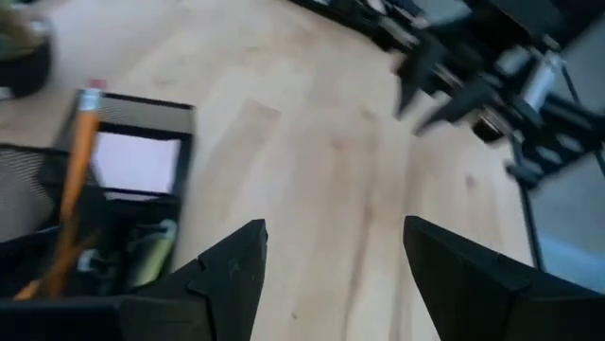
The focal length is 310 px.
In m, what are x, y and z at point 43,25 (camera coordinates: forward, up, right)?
(0.300, 0.147, -0.258)

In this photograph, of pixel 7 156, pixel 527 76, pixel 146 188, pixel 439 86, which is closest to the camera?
pixel 7 156

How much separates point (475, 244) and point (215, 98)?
14.45 inches

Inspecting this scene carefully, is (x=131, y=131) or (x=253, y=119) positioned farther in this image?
(x=253, y=119)

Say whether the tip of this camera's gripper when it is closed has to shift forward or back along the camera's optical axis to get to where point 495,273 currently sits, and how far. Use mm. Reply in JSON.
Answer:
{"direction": "back", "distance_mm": 45}

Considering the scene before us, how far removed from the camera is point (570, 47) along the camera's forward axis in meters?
0.51

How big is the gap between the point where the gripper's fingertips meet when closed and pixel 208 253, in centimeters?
4.7

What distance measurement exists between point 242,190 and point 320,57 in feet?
0.94

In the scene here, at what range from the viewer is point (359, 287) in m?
0.30

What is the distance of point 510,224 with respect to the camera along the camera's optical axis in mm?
413

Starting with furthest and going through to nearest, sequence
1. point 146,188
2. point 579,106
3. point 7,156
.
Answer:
point 579,106
point 146,188
point 7,156

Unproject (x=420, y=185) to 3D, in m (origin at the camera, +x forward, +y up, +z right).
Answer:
(0.406, -0.015, 0.153)

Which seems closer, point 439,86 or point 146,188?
point 146,188

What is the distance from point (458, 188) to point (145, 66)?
1.461ft

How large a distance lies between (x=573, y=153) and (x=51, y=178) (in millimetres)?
845

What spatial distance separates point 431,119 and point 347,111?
0.18 meters

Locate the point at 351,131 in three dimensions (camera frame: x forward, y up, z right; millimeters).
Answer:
(427, 59, 64)

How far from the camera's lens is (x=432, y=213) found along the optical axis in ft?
1.26

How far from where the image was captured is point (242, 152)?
1.168ft

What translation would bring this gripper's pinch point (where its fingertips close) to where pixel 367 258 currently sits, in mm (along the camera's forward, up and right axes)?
(215, -70, 56)

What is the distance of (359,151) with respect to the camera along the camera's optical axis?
1.343 ft

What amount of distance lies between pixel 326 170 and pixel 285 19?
317mm

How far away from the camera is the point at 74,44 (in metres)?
0.38

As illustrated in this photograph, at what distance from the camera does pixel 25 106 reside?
0.31 m

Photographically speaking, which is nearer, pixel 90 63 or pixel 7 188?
pixel 7 188

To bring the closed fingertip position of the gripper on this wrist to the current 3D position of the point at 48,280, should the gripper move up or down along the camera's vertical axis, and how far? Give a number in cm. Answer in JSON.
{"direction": "down", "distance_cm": 4.0}

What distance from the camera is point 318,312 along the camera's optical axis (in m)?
0.28
